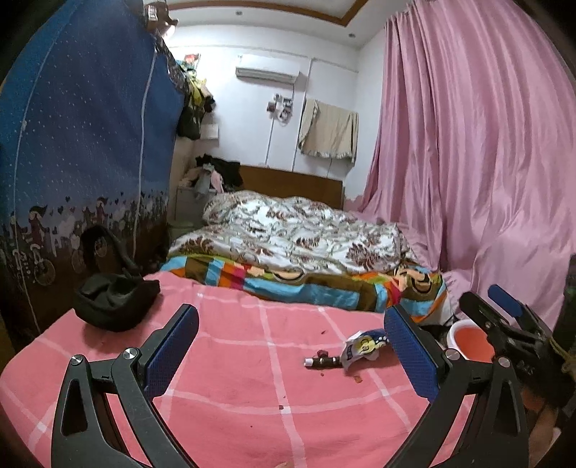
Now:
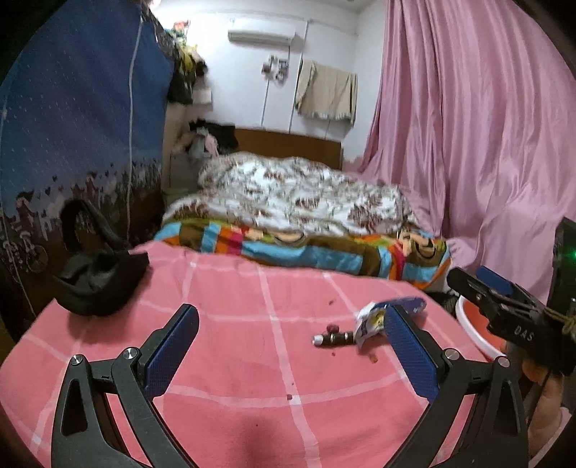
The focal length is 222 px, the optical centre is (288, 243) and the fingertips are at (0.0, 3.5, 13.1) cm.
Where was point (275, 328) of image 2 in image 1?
[271, 352]
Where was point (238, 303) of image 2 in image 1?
[239, 330]
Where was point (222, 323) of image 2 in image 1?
[224, 345]
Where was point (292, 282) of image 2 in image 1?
[289, 314]
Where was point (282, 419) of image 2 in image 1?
[273, 424]
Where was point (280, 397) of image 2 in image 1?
[272, 407]
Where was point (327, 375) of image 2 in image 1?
[315, 391]
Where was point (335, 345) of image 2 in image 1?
[324, 367]
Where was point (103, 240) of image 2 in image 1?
[122, 265]
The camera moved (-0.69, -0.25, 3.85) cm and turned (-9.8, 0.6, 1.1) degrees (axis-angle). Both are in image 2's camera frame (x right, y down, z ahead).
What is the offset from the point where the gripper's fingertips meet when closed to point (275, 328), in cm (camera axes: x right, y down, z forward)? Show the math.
Match in image 1: (271, 352)
Lens distortion: too large to triangulate
Depth ≈ 21.8 cm
Right of the camera ≈ -1.4 cm
Down from the camera ≈ 8.9 cm
Offset = (right, down, depth) - fingertips = (-1.4, 8.9, 21.8) - (0.0, 3.5, 13.1) = (-1.4, 5.4, 8.7) cm
Is that point where the fingertips would close? no
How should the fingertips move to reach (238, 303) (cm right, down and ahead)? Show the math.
Match in image 1: (239, 330)
Lens distortion: too large to triangulate
Depth ≈ 24.8 cm
Right of the camera ≈ -5.8 cm
Down from the camera ≈ 7.0 cm
Offset = (right, down, depth) - fingertips = (-5.8, 7.0, 24.8) - (0.0, 3.5, 13.1) = (-5.8, 3.5, 11.7) cm
Is that point where the fingertips would close? no
